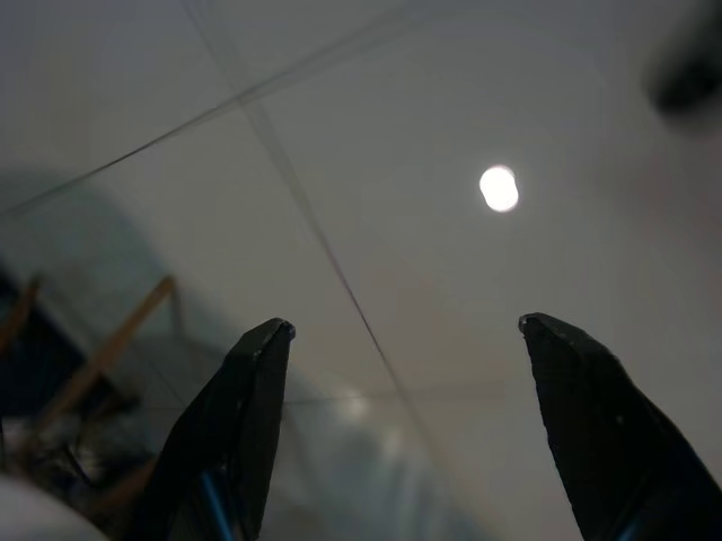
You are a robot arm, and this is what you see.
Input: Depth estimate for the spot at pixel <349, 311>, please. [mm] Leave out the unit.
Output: 807
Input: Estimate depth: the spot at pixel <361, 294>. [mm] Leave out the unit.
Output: 785
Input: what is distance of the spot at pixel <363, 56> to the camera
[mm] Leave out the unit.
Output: 561
